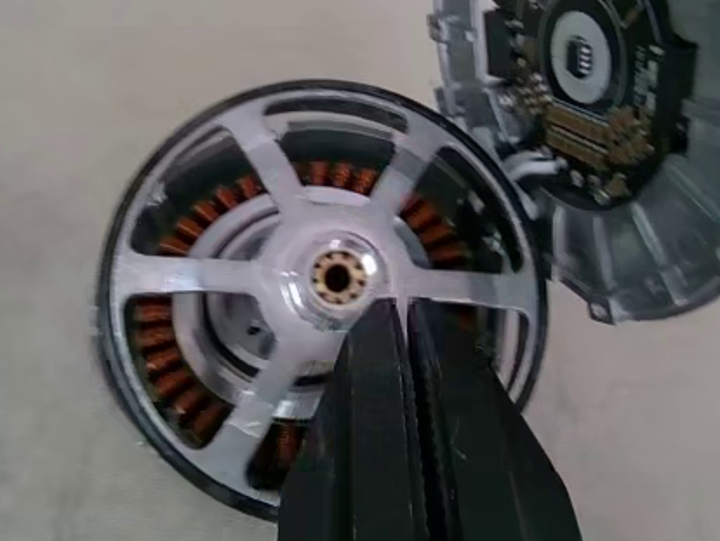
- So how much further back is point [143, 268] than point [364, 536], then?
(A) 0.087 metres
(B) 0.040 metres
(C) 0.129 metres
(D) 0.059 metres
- D
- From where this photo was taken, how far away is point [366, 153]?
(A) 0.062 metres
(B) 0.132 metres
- B
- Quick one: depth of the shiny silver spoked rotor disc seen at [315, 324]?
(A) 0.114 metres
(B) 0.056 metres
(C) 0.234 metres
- A
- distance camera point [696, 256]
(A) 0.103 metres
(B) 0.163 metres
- A
